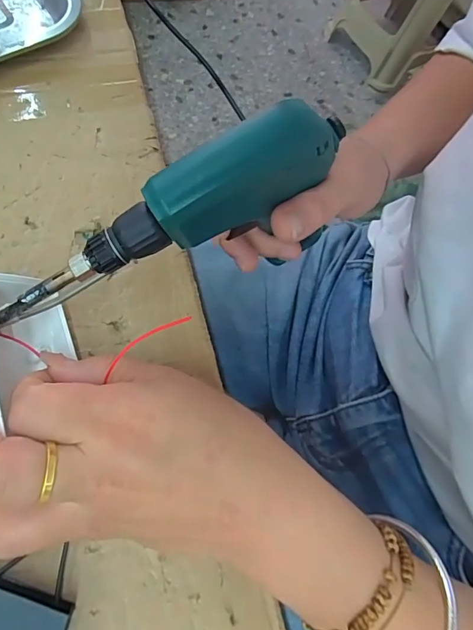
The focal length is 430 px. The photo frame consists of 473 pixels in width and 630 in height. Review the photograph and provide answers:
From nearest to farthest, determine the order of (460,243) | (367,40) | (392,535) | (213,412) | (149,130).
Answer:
(213,412), (392,535), (460,243), (149,130), (367,40)

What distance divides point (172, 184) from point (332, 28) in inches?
69.29

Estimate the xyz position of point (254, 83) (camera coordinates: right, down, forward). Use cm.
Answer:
(5.7, -80.7, 136.1)

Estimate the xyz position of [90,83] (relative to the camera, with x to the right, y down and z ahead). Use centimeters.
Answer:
(-10.8, -17.3, 27.5)

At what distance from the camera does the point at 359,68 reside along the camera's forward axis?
149.6cm

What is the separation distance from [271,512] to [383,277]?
23.6 cm

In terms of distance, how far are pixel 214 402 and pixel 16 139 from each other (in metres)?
0.211

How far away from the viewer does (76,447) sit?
16.1 centimetres

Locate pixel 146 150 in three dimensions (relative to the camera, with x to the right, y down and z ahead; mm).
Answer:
(-62, -114, 267)

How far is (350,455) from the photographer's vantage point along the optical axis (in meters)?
0.379

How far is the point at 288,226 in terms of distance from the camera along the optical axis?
0.203 meters

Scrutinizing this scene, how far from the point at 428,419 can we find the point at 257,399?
18.5cm

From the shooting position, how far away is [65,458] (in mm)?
159

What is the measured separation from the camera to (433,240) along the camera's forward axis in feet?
0.837

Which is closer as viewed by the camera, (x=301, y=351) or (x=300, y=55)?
(x=301, y=351)

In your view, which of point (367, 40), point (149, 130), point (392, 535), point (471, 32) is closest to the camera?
point (392, 535)

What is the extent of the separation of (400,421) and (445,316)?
0.116m

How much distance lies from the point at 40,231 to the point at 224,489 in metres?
0.169

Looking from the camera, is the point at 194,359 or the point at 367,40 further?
the point at 367,40

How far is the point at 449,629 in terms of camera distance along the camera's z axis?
0.207 metres

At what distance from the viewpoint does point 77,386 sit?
171 millimetres

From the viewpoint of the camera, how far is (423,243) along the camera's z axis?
10.40 inches
